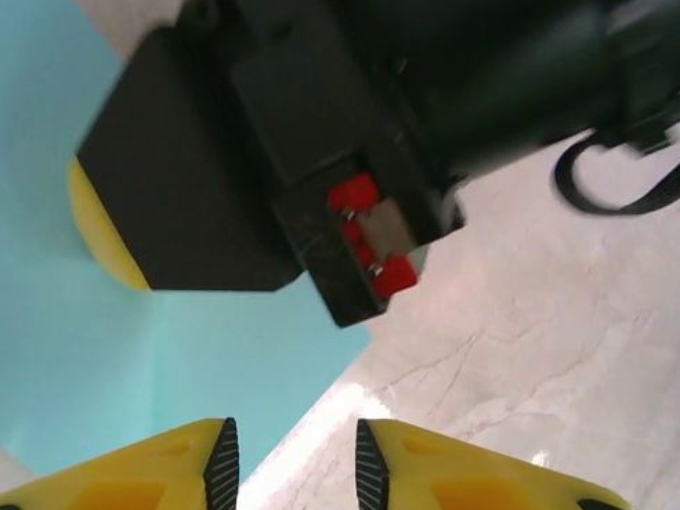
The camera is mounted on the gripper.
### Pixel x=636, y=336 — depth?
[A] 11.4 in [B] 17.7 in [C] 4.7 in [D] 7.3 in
A

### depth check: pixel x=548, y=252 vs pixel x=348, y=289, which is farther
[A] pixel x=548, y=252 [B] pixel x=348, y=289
A

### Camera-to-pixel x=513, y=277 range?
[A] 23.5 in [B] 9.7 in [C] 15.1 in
B

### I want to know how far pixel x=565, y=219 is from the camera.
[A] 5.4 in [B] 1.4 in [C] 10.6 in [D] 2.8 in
C

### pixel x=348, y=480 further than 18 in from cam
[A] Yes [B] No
B

